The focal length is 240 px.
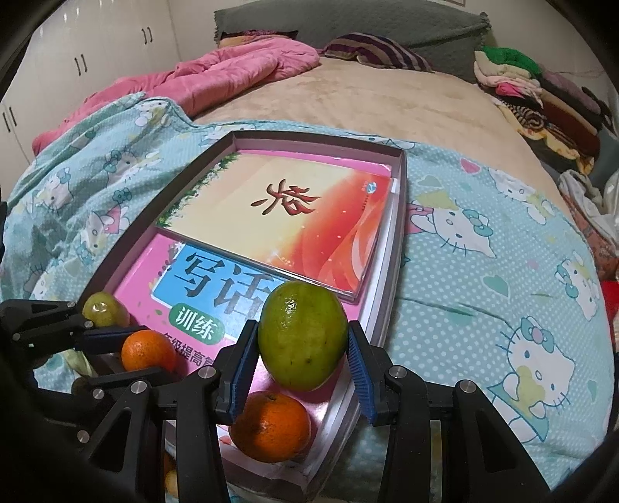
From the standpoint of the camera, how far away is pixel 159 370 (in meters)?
0.108

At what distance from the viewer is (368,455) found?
99mm

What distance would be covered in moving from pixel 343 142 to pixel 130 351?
27.6cm

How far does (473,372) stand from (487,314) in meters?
0.047

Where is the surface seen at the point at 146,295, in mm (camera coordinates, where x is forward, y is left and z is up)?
(169, 135, -26)

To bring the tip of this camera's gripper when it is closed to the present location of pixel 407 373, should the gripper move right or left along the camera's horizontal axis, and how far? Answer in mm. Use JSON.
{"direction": "right", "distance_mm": 36}

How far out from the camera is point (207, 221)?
201 millimetres

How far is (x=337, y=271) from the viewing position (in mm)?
162

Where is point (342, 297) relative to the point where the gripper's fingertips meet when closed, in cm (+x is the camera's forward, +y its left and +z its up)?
(2.7, -2.3, 1.5)

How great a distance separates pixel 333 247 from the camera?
173 mm

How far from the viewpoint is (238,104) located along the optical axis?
0.460 metres

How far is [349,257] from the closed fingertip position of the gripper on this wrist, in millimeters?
64

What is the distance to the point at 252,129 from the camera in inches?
13.11

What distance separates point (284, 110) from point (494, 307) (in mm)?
459

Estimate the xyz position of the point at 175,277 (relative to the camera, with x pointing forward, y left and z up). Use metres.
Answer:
(0.178, 0.109, -0.010)

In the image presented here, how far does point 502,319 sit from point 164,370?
0.231 m

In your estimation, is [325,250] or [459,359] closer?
[459,359]

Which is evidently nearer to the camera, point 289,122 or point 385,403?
point 385,403

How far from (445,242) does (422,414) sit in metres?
0.165

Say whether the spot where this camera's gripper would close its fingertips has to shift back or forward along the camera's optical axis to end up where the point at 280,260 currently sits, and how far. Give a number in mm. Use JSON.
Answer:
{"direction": "forward", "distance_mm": 41}

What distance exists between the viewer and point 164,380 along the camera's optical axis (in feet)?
0.361

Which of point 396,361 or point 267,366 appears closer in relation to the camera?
point 267,366

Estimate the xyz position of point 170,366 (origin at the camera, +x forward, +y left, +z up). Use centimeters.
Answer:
(12.0, 8.3, -6.2)

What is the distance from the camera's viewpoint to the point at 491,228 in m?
0.189

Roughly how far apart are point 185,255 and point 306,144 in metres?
0.182

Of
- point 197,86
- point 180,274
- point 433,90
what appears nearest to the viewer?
point 180,274

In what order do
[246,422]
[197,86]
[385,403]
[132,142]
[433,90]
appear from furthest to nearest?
[433,90] → [197,86] → [132,142] → [246,422] → [385,403]
